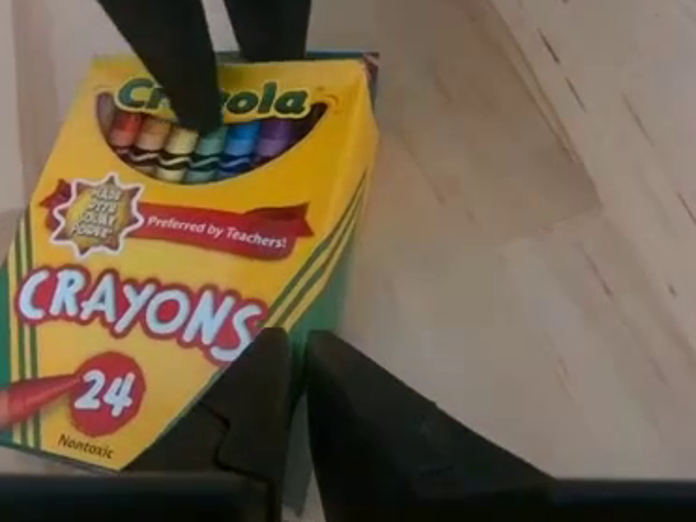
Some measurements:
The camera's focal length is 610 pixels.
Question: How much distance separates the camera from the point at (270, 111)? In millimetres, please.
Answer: 141 millimetres

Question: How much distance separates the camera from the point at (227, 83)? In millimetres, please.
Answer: 145 millimetres

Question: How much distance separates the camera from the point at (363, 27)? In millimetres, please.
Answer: 175 millimetres

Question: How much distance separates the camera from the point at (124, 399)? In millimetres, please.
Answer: 116 millimetres

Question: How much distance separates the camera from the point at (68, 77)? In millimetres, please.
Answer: 183 millimetres

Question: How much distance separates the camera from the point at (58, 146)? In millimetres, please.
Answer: 144 millimetres

